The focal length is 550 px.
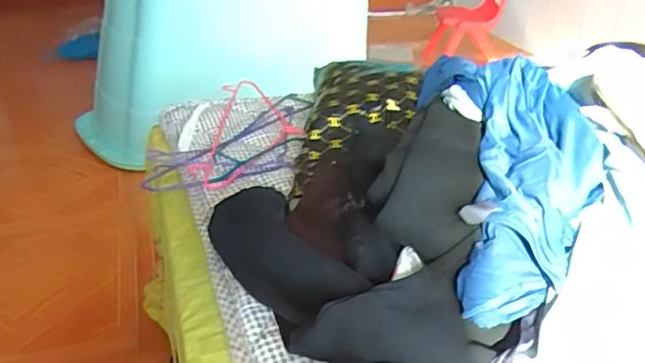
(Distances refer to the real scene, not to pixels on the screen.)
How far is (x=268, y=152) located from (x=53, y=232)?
0.739m

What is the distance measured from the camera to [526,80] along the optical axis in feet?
2.068

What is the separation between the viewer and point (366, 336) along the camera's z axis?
47.8cm

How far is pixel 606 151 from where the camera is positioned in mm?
516

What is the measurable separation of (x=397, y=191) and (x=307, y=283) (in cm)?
13.3

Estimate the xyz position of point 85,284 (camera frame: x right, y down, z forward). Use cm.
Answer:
(-52.5, 22.9, 122.0)

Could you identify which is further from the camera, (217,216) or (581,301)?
(217,216)

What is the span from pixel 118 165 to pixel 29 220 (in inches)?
11.69

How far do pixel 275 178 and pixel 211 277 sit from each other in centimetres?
22.0

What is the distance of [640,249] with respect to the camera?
43.5 centimetres

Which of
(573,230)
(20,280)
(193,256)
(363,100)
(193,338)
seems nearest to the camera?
(573,230)

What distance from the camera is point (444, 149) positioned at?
545mm

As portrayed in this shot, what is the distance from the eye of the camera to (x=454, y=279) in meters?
0.502

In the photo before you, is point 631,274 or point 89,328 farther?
point 89,328

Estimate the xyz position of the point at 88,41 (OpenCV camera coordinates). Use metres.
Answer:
(-0.941, -0.561, 2.207)

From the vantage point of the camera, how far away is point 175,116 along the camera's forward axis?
1028 millimetres

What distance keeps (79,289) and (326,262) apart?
2.814ft

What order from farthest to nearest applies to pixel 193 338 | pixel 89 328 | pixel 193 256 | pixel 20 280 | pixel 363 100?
1. pixel 20 280
2. pixel 89 328
3. pixel 363 100
4. pixel 193 256
5. pixel 193 338

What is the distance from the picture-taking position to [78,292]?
121.1 centimetres

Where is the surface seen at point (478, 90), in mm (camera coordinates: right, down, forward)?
(193, -113, 680)

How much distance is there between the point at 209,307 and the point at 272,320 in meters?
0.087

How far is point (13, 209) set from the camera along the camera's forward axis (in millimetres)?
1437

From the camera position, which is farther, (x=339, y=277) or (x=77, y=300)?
(x=77, y=300)
